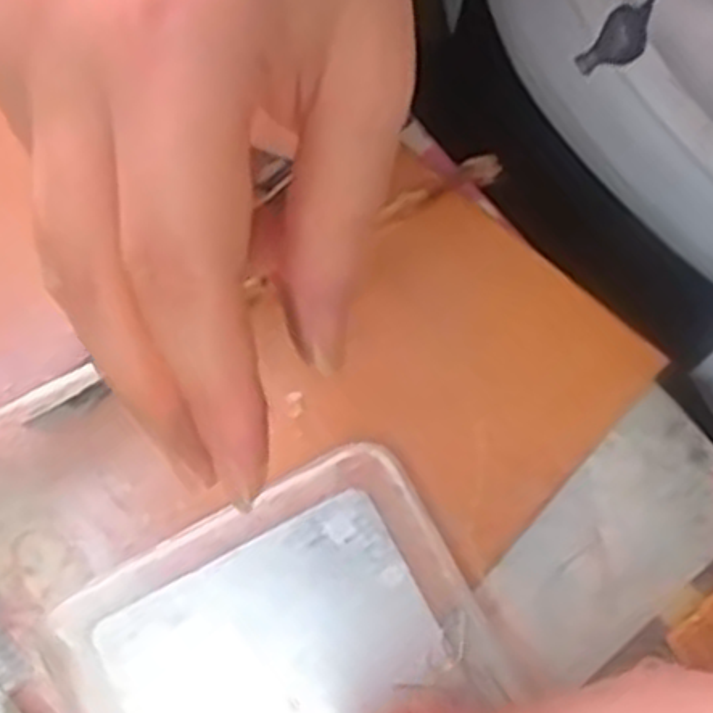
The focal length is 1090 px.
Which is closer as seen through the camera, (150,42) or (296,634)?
(150,42)

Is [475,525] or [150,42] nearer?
[150,42]

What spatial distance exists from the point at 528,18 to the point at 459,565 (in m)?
0.196

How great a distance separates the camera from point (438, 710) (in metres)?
0.263

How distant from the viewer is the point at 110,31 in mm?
181

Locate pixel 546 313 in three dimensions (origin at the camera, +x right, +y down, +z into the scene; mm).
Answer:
(55, -12, 318)

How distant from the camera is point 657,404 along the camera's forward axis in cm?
31.1

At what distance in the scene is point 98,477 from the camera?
0.995 ft

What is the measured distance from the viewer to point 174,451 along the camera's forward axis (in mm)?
212

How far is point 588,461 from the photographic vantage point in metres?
0.306

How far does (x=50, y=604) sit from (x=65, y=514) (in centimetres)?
2.5

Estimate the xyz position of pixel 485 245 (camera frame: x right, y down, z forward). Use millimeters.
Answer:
(37, -32, 321)

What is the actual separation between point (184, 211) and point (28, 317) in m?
0.145

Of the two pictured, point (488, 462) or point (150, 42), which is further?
point (488, 462)

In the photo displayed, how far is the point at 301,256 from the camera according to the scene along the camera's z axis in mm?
215

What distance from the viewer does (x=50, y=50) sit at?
19.1cm

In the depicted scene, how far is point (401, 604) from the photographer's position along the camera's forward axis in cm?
29.4

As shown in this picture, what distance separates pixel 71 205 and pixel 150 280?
0.067 feet

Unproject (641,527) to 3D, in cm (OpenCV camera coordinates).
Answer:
(7.8, 4.7, 30.3)

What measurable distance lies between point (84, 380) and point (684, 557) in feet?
0.566

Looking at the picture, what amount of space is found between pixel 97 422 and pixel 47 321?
0.034 metres
